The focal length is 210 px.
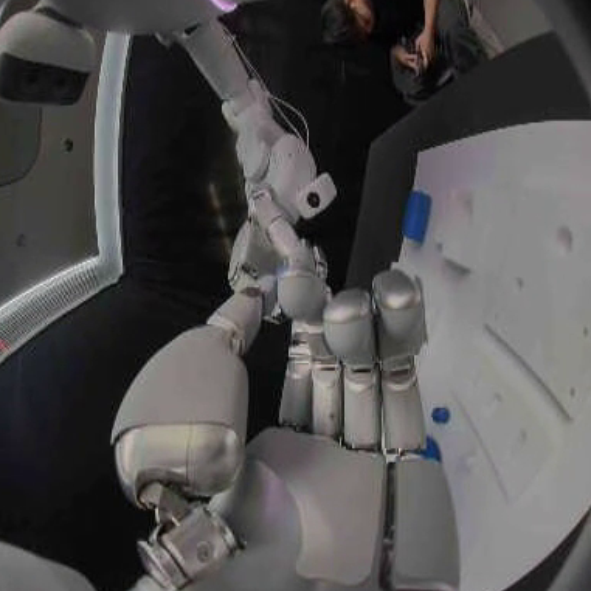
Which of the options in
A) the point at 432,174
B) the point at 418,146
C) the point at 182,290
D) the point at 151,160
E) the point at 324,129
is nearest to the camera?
the point at 432,174

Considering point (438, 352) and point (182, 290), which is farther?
point (182, 290)

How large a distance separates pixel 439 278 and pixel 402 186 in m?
0.22

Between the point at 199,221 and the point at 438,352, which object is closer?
the point at 438,352

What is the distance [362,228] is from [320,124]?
0.48m

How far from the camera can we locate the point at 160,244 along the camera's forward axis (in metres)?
1.47

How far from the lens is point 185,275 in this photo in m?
1.50

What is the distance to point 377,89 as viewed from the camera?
782mm

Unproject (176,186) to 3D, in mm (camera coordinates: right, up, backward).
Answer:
(-808, 615, -1236)

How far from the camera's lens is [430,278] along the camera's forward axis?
26.5 cm

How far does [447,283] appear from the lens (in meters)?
0.23

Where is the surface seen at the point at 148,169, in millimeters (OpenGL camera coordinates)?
(-1094, 790, -1247)

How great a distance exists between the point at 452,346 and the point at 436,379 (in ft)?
0.13

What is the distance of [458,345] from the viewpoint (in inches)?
7.58

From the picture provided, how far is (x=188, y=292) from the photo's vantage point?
1.53 metres

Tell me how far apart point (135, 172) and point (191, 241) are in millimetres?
721

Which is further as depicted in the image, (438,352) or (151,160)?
(151,160)

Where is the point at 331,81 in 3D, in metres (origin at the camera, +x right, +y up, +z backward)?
(0.175, 0.756, -0.751)

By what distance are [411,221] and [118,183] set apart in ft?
6.69

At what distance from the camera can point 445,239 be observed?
0.21m

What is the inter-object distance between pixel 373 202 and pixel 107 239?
2.17m

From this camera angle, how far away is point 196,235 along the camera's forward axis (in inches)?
52.72

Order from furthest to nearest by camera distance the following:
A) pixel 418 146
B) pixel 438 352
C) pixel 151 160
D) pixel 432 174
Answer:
pixel 151 160
pixel 418 146
pixel 432 174
pixel 438 352
